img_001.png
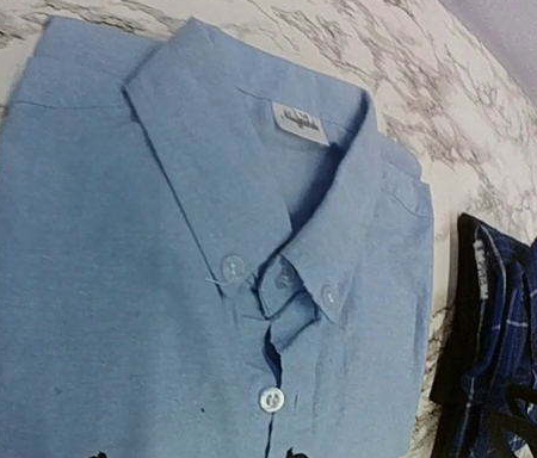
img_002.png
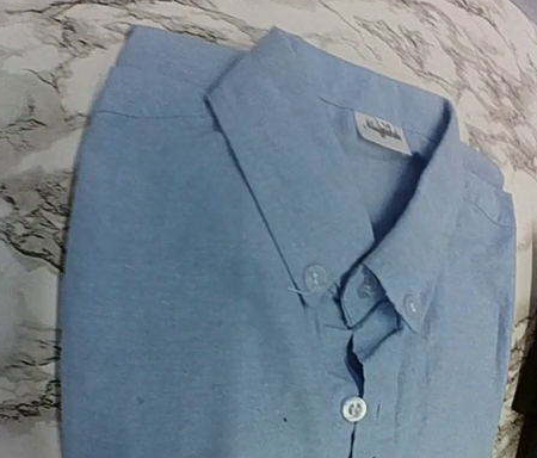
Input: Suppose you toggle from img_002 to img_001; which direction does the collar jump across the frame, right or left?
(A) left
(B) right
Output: A
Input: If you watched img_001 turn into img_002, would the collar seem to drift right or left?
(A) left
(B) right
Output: B
